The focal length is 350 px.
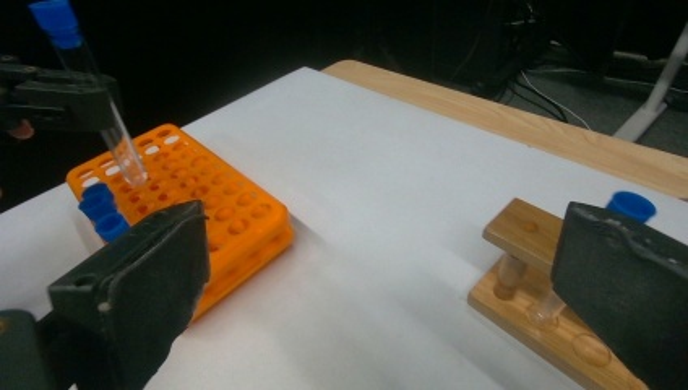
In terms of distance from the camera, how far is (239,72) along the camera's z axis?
121.5 cm

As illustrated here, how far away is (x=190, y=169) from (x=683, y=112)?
182.6 centimetres

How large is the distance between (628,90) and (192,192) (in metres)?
1.93

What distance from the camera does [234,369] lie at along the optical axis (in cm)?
24.7

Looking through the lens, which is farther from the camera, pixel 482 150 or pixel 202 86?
pixel 202 86

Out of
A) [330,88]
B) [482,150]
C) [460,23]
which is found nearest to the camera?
[482,150]

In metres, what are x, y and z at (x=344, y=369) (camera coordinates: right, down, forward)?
(0.001, 0.118, 0.238)

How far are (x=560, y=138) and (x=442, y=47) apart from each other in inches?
47.76

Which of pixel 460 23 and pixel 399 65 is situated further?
pixel 399 65

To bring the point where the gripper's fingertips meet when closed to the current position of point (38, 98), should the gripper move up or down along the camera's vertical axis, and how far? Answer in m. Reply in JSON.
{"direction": "up", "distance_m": 0.057}

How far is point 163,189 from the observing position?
331 millimetres

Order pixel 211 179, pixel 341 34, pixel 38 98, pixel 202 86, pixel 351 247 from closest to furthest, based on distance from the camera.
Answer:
pixel 38 98 → pixel 351 247 → pixel 211 179 → pixel 202 86 → pixel 341 34

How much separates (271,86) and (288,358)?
0.45 metres

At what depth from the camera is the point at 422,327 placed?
0.828 feet

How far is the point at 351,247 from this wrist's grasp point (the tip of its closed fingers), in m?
0.20

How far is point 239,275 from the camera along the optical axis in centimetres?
28.2

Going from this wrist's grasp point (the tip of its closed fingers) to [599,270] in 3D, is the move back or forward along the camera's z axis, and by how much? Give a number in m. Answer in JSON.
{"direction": "back", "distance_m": 0.043}

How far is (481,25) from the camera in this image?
1.37 metres

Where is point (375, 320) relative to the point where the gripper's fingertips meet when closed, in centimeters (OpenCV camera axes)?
(1.5, 8.7, 14.8)

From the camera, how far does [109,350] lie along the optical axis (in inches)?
2.20

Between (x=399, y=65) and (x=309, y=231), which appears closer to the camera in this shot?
(x=309, y=231)

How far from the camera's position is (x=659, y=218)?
0.29 meters

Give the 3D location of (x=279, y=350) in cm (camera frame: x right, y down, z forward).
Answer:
(-4.6, 11.2, 25.3)

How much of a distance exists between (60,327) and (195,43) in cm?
117.3

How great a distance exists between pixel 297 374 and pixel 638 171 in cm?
38.7

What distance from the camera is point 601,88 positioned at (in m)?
1.60

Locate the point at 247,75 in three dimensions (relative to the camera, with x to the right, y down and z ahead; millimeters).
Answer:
(-341, -422, 1250)
